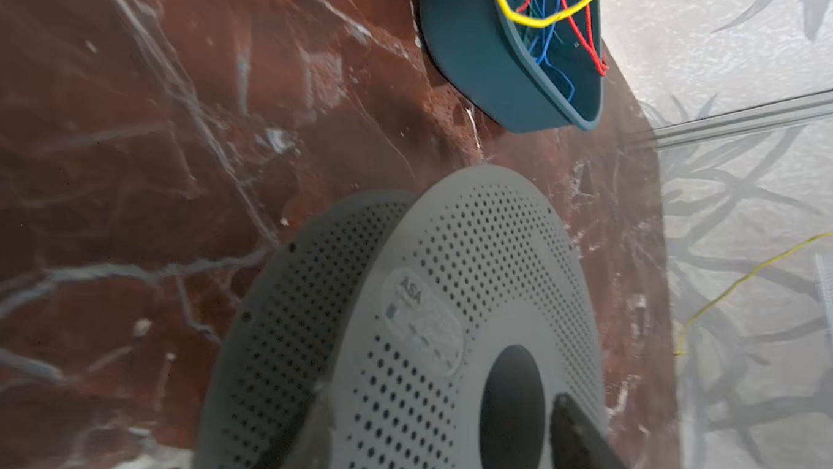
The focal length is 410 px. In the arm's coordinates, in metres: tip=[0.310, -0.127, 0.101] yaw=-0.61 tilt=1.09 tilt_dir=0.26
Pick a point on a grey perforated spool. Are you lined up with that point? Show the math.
Grey perforated spool: at (284, 333)
Going straight down, the gripper lands at: (359, 405)
Error right in the picture: about 0.014 m (measured parallel to the ground, though from here the point appears left of the landing spot)
Error up in the picture: about 0.015 m
Picture right, in the arm's axes = (cos(yaw), sin(yaw)) = (cos(-0.61), sin(-0.61)) = (0.820, -0.573)
Picture up, in the arm's axes = (-sin(yaw), cos(yaw)) = (0.573, 0.820)
Move = error right * picture right + error up * picture up = 0.014 * (0.820, -0.573) + 0.015 * (0.573, 0.820) = (0.020, 0.004) m
New position = tip + move = (0.310, -0.127) + (0.020, 0.004) = (0.330, -0.123) m
Distance to move = sqrt(0.020^2 + 0.004^2) = 0.02040 m
Lined up (within 0.02 m)? 0.02040 >= 0.02, so no
